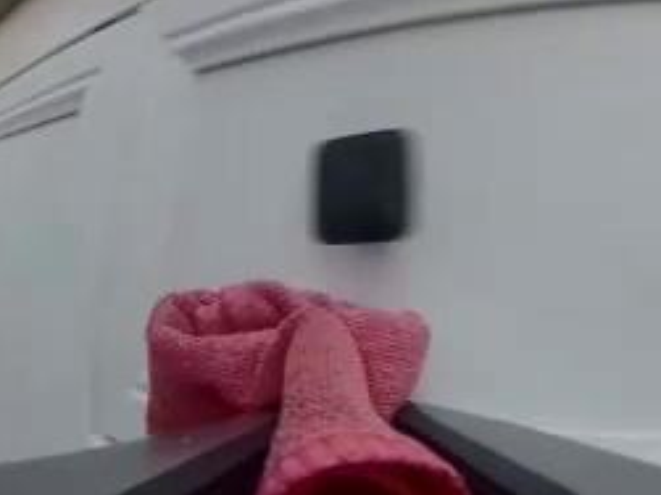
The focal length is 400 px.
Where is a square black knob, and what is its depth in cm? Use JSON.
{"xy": [362, 185], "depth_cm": 11.7}
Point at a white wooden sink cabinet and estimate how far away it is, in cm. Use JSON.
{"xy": [659, 206], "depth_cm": 9.5}
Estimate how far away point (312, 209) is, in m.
0.139
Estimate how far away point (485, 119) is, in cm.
11.7
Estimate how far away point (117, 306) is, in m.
0.176
